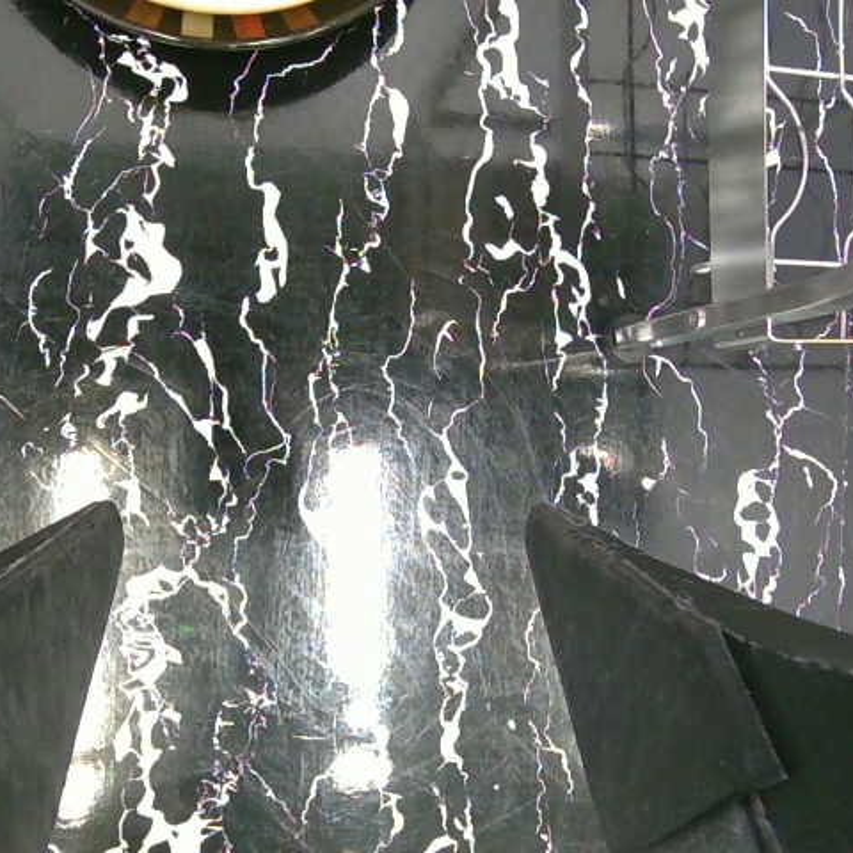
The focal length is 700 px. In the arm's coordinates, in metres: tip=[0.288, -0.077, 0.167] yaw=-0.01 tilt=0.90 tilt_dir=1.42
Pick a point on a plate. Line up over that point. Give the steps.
Plate: at (196, 27)
Going straight down, the gripper lands at: (269, 483)
Offset right in the picture ≈ -0.035 m
Offset up in the picture ≈ 0.182 m
Picture right, in the arm's axes = (cos(yaw), sin(yaw)) = (cos(-0.01), sin(-0.01)) = (1.000, -0.010)
Picture up, in the arm's axes = (-sin(yaw), cos(yaw)) = (0.010, 1.000)
Move = offset right × picture right + offset up × picture up = -0.035 × (1.000, -0.010) + 0.182 × (0.010, 1.000) = (-0.033, 0.182) m
Target = tip + move = (0.288, -0.077) + (-0.033, 0.182) = (0.255, 0.105) m
Distance to move = √((-0.033)² + 0.182²) = 0.185 m
Lined up before the move (within 0.02 m)? 0.185 ≥ 0.02, so no
